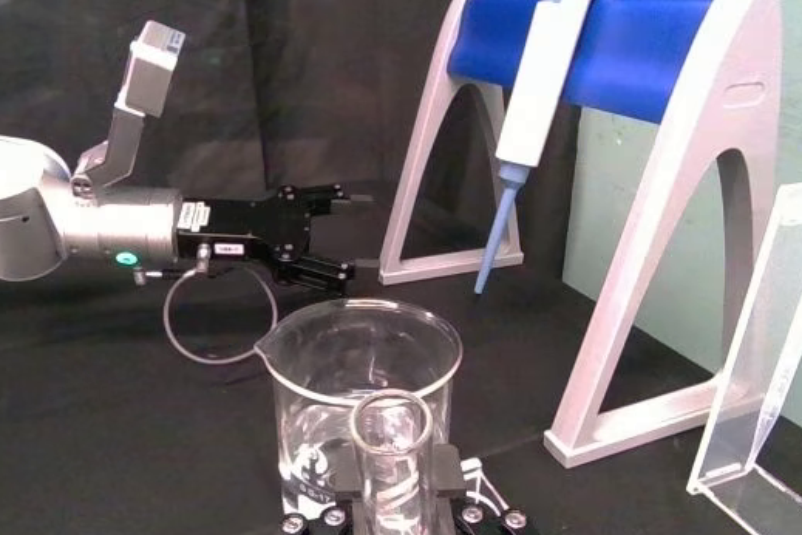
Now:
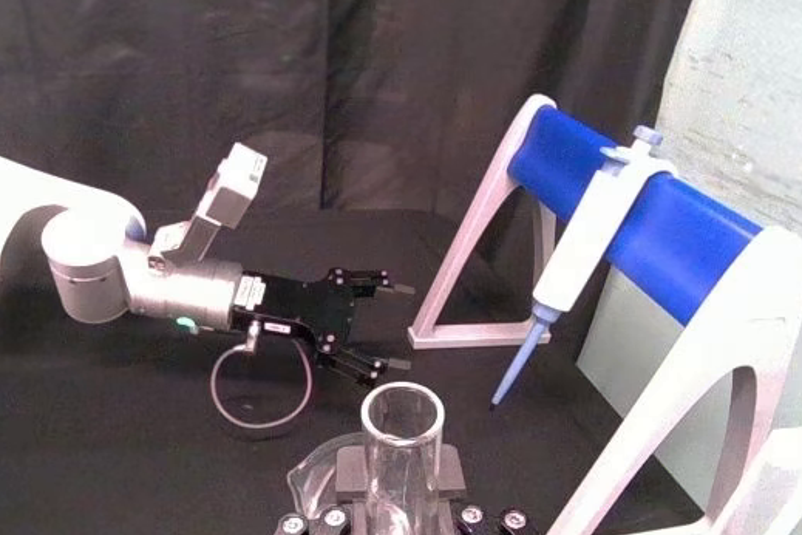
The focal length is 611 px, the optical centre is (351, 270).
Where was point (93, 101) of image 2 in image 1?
[8, 101]
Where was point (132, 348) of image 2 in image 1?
[76, 326]
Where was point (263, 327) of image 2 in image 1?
[213, 250]
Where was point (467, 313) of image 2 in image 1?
[432, 249]
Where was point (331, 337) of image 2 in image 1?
[289, 246]
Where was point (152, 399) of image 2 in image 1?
[103, 366]
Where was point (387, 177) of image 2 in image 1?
[329, 149]
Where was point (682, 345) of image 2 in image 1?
[661, 144]
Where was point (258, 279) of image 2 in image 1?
[201, 203]
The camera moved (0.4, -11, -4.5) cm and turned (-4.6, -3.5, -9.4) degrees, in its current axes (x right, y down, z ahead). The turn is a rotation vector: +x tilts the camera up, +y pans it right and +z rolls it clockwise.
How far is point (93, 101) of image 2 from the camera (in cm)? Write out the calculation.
In image 1: (8, 101)
Lens distortion: small
Without the rotation = (8, 101) rotated by (4.6, 3.5, 9.4) degrees = (82, 2)
Parallax in y = 2 - 101 = -99 px
Pixels from centre = 2 - 270 = -268 px
Depth = (focal length × move down - pixels from centre × move ahead) / parallax = (611 × (-11) - (-268) × (-4.5)) / (-99) = (-6721 - 1206) / (-99) = -7927 / (-99) = 80.1 cm
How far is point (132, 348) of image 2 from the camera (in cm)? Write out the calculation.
In image 1: (76, 326)
Lens distortion: small
Without the rotation = (76, 326) rotated by (4.6, 3.5, 9.4) degrees = (119, 235)
Parallax in y = 235 - 348 = -113 px
Pixels from centre = 235 - 270 = -35 px
Depth = (focal length × move down - pixels from centre × move ahead) / parallax = (611 × (-11) - (-35) × (-4.5)) / (-113) = (-6721 - 157.5) / (-113) = -6878.5 / (-113) = 60.9 cm
